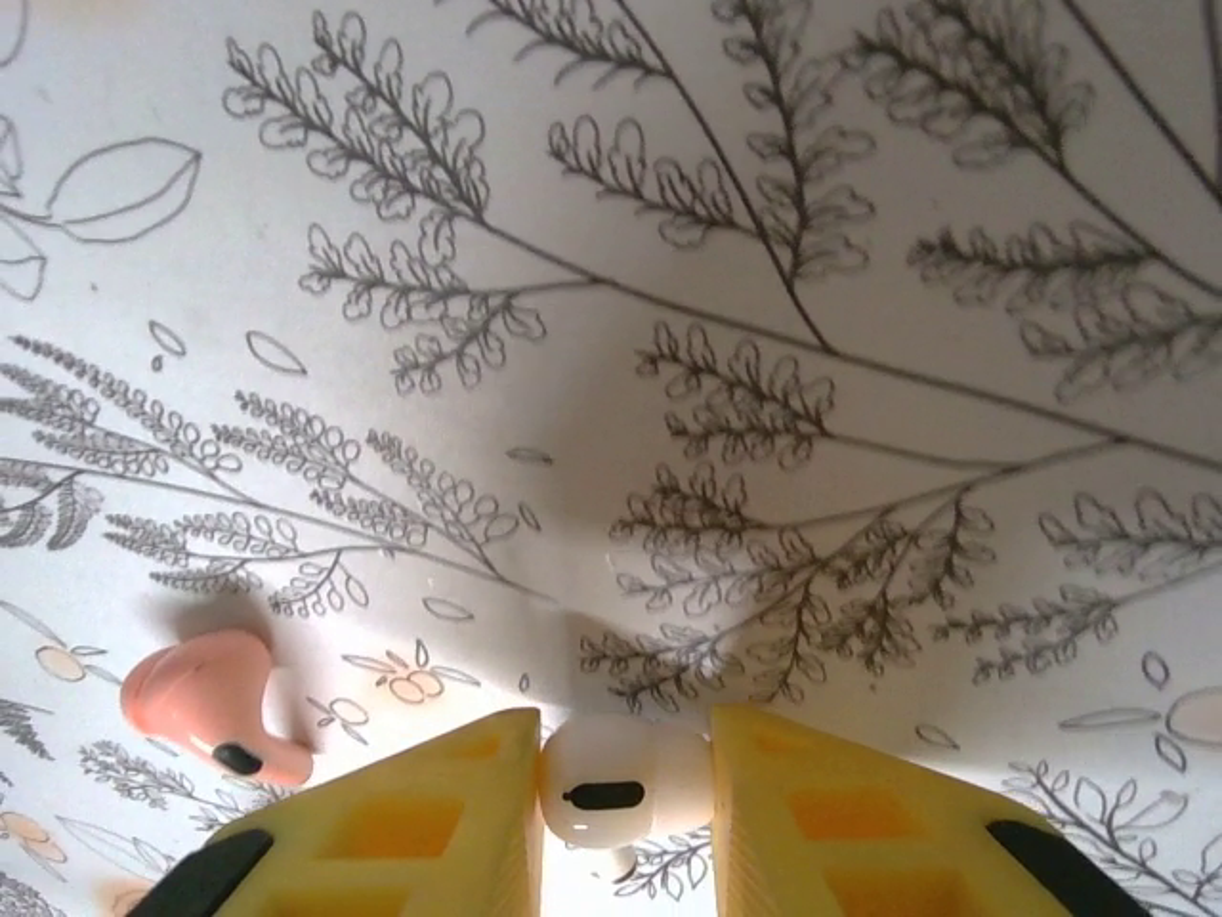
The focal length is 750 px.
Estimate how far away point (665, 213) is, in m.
0.063
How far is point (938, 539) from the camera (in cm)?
7.4
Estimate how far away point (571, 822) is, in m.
0.087
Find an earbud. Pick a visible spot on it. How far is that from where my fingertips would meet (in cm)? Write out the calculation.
Where the fingertips would meet: at (626, 742), depth: about 9.3 cm
Earbud: at (621, 778), depth: about 8.6 cm
Ahead = object depth - fingertip depth = 8.6 - 9.3 = -0.7 cm
Right of the fingertips: about -0.1 cm
Down from the fingertips: about 0.2 cm
Total distance = sqrt(ahead^2 + right^2 + down^2) = sqrt((-0.7)^2 + (-0.1)^2 + 0.2^2) = 0.7 cm
